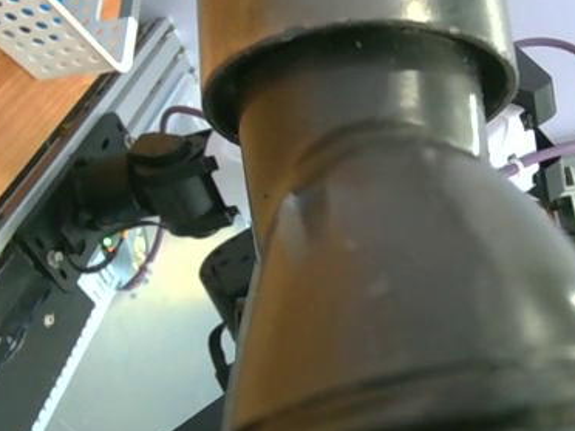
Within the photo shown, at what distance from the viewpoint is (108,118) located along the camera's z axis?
2.278ft

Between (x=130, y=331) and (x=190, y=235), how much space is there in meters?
0.14

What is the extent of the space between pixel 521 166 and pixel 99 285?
0.40 m

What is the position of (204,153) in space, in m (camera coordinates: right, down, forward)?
(-0.066, -0.050, 0.568)

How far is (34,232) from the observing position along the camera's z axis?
1.871 ft

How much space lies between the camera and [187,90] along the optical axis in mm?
887

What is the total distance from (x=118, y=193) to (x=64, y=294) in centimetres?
9.7

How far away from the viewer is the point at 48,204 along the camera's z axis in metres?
0.59

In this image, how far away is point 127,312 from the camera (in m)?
0.67

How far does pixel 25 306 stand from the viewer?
0.55 m

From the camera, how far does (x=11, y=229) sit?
0.56 m

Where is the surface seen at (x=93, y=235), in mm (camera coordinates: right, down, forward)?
(-174, 19, 634)

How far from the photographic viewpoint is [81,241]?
61.8 centimetres

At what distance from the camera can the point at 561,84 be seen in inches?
31.13

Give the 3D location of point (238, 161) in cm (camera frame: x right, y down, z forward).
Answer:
(-3.8, -4.4, 56.9)

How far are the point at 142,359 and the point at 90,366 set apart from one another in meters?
0.02
